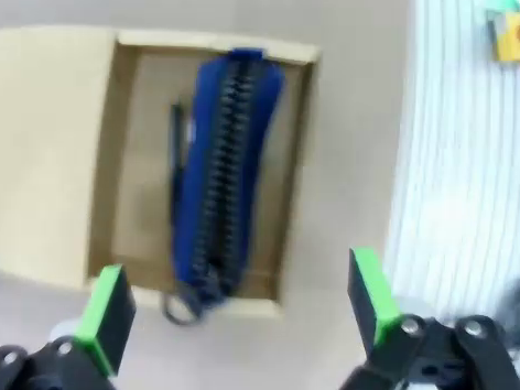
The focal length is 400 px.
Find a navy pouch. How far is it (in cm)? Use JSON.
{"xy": [226, 171], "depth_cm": 31.1}
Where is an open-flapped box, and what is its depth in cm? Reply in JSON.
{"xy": [22, 159], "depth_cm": 33.7}
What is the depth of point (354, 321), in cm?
42.3
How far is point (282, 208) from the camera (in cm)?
41.7
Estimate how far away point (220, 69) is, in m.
0.312
